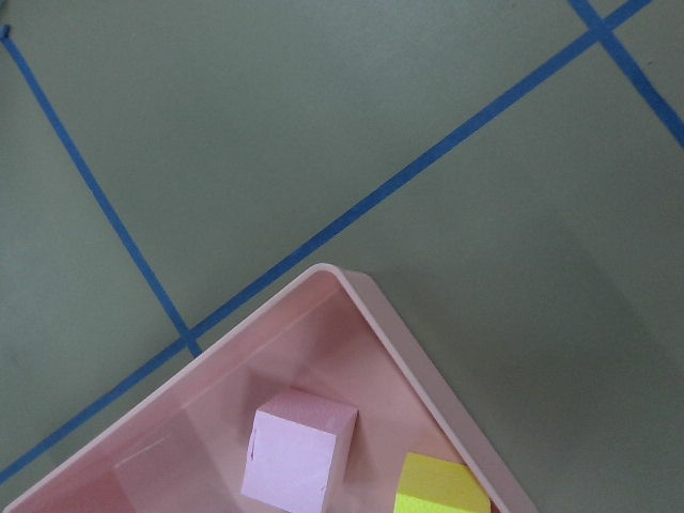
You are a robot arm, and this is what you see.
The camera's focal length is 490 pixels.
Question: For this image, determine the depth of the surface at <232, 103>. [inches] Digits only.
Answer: 16.3

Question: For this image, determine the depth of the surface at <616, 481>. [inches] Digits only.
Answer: 13.5

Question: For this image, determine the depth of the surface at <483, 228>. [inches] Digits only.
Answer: 14.3

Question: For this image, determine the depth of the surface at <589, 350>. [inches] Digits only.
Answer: 13.7

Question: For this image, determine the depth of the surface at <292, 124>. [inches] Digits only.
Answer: 15.8

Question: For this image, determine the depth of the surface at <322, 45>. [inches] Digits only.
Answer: 15.4

